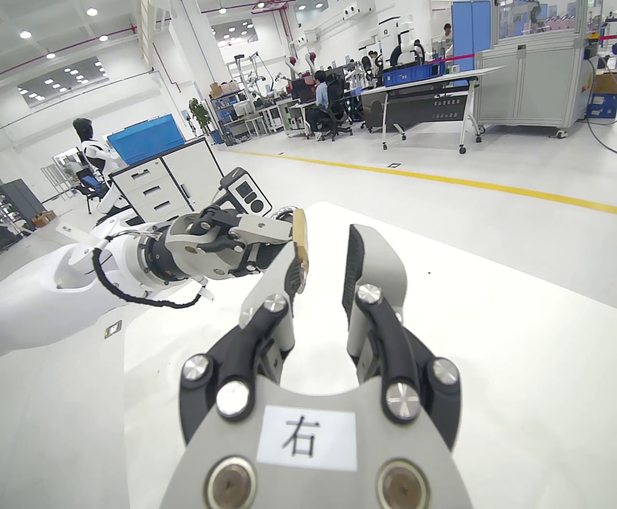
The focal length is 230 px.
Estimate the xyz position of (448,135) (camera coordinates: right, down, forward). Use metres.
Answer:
(1.790, -1.364, 2.974)

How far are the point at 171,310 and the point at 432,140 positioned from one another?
350.2 cm

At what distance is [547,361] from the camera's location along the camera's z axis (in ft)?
0.761

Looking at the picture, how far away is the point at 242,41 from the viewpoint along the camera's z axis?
5768 mm

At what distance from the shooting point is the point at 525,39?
76.60 inches

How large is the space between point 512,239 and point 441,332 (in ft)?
4.875

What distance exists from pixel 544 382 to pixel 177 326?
1.891 feet

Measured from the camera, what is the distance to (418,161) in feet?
8.670

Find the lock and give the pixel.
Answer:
(300, 243)

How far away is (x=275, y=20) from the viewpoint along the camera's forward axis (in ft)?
19.378

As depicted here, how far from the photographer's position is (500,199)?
167.8 centimetres

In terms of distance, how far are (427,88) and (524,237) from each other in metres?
2.174

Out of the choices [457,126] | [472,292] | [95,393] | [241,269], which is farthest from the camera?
[457,126]

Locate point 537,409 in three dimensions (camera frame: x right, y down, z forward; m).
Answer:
(0.223, 0.168, 0.205)

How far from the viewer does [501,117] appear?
247.5 cm

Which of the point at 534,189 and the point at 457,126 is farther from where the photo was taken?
the point at 457,126

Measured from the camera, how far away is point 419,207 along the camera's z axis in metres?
1.932

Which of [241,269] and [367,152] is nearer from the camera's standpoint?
[241,269]
